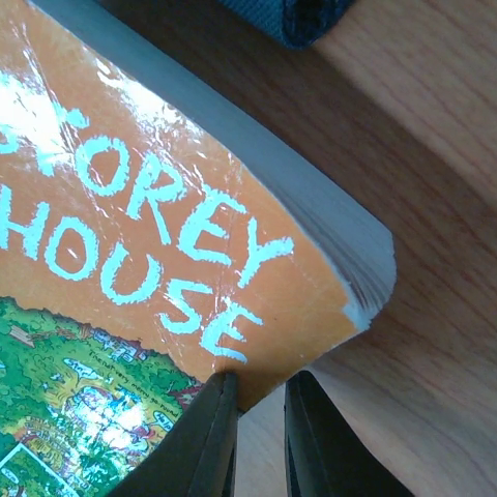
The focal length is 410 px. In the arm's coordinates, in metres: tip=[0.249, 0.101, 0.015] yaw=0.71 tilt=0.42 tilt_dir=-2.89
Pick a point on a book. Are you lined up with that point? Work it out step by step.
Book: at (130, 243)
Going straight down, the gripper lands at: (261, 391)
Offset right in the image ≈ -0.021 m
Offset up in the image ≈ 0.038 m
Image right, in the arm's axes = (cos(yaw), sin(yaw)) = (cos(0.71), sin(0.71)) = (0.758, 0.652)
Image up, in the arm's axes = (-sin(yaw), cos(yaw)) = (-0.652, 0.758)
Move = offset right * image right + offset up * image up = -0.021 * (0.758, 0.652) + 0.038 * (-0.652, 0.758) = (-0.041, 0.015) m
Goal = tip + move = (0.249, 0.101) + (-0.041, 0.015) = (0.208, 0.116) m
Distance to move = sqrt((-0.041)^2 + 0.015^2) = 0.044 m
Lined up (within 0.02 m)? 0.044 >= 0.02, so no
